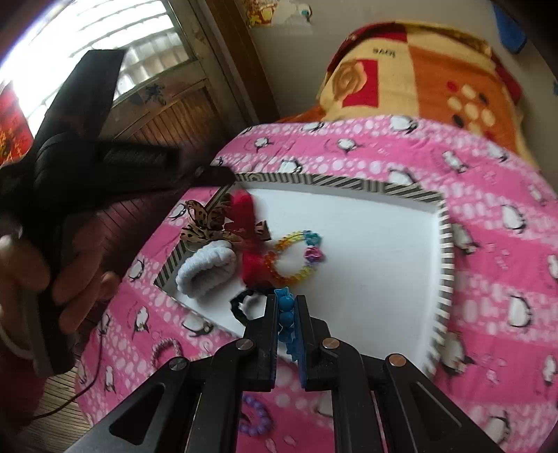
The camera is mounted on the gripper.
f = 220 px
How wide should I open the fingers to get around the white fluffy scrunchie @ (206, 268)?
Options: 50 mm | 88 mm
50 mm
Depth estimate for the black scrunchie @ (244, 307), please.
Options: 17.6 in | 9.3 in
9.3 in
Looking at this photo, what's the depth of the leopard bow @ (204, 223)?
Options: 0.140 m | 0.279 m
0.279 m
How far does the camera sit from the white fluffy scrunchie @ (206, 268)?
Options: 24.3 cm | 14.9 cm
24.3 cm
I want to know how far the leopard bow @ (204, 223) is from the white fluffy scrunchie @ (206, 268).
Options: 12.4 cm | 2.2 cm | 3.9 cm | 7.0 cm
7.0 cm
